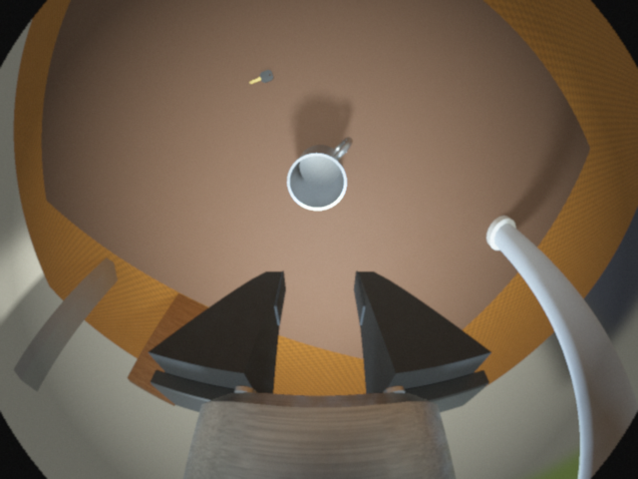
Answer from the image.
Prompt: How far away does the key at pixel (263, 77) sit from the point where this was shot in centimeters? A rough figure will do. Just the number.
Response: 32

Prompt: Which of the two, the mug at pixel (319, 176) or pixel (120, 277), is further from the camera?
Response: pixel (120, 277)

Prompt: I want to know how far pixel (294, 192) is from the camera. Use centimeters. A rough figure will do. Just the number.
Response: 33

